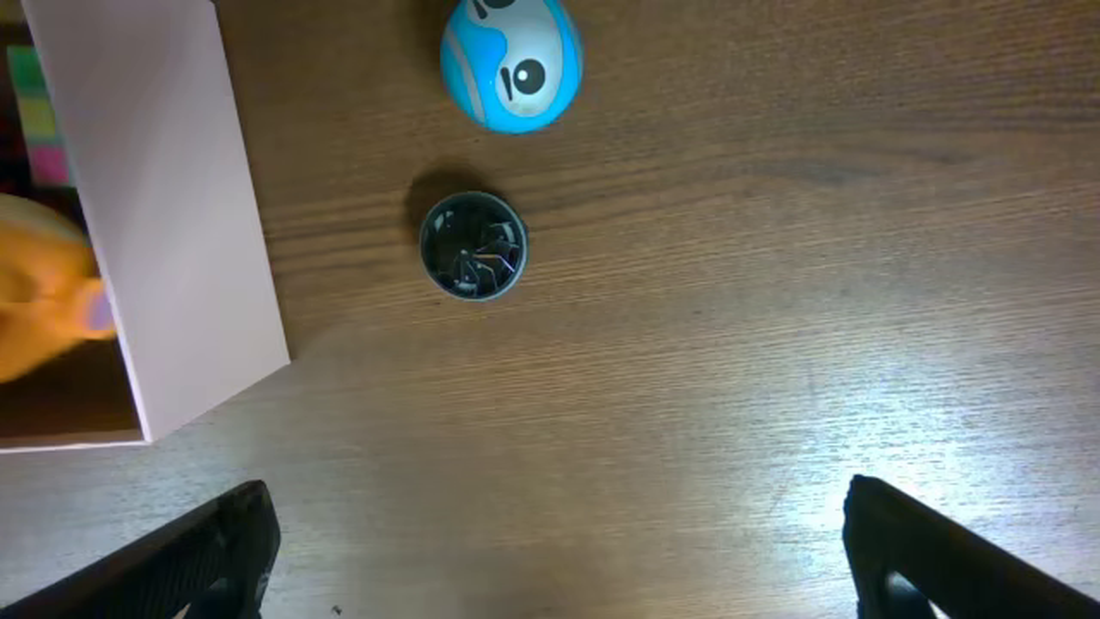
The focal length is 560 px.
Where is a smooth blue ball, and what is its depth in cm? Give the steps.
Location: (513, 54)
Endpoints: (442, 67), (581, 67)
Apparent size = 581 - 442 = 139 px
Real size: about 5.7 cm
Depth = focal length * real size / apparent size = 560 * 5.7 / 139 = 23.0 cm
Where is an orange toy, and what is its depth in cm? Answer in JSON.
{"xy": [55, 308], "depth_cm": 23.5}
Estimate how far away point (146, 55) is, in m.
0.225
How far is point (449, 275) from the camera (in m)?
0.272
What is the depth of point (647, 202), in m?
0.278
